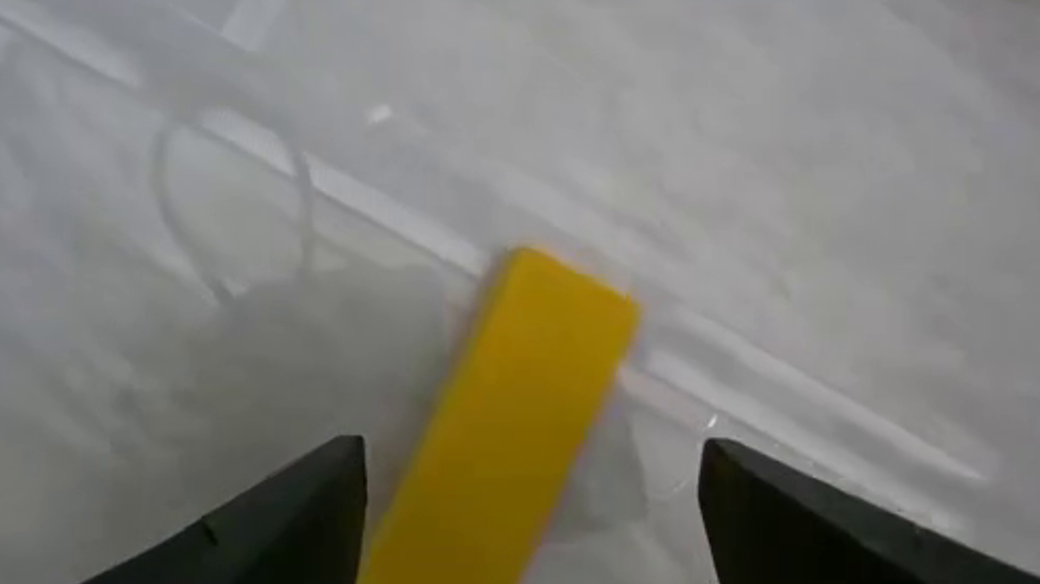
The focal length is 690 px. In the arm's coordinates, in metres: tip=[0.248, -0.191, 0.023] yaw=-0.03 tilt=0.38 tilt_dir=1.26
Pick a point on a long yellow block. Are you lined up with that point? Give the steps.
Long yellow block: pixel (484, 478)
Spot straight below the gripper: (521, 455)
Gap right in the image ≈ -0.006 m
Gap up in the image ≈ -0.004 m
Image right, in the arm's axes = (cos(yaw), sin(yaw)) = (cos(-0.03), sin(-0.03)) = (1.000, -0.030)
Image up, in the arm's axes = (-sin(yaw), cos(yaw)) = (0.030, 1.000)
Move = gap right * image right + gap up * image up = -0.006 * (1.000, -0.030) + (-0.004) * (0.030, 1.000) = (-0.006, -0.004) m
New position = tip + move = (0.248, -0.191) + (-0.006, -0.004) = (0.242, -0.195) m
Distance to move = sqrt((-0.006)^2 + (-0.004)^2) = 0.007 m
Lined up (within 0.02 m)? 0.007 < 0.02, so yes
